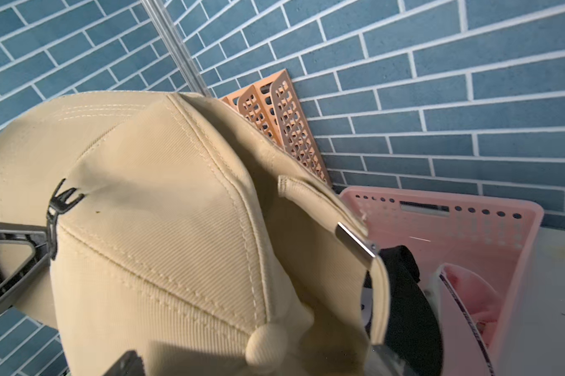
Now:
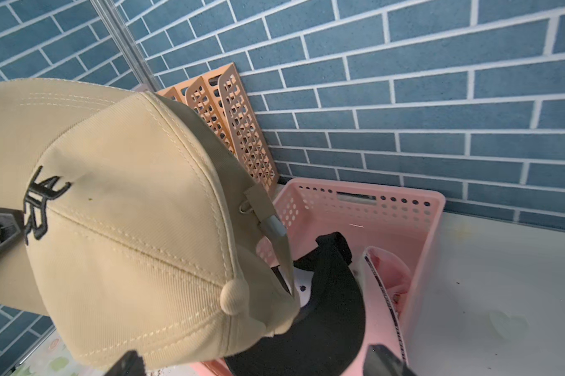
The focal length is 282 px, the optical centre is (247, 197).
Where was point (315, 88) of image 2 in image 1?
[375, 89]
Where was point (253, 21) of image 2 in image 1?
[307, 24]
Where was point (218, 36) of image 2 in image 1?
[270, 43]
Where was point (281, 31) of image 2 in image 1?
[338, 31]
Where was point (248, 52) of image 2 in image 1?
[301, 56]
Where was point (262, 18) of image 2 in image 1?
[316, 20]
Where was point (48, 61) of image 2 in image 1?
[115, 79]
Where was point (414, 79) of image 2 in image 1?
[499, 70]
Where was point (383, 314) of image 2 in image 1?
[469, 345]
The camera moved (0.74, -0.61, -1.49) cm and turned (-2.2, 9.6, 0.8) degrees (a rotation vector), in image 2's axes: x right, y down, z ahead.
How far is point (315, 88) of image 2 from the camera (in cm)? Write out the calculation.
In image 1: (375, 89)
Lens distortion: small, but non-square pixels can throw off triangulation
Depth ≈ 49.5 cm
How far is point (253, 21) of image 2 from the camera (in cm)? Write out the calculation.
In image 1: (307, 24)
Lens distortion: small, but non-square pixels can throw off triangulation
Depth ≈ 48.8 cm
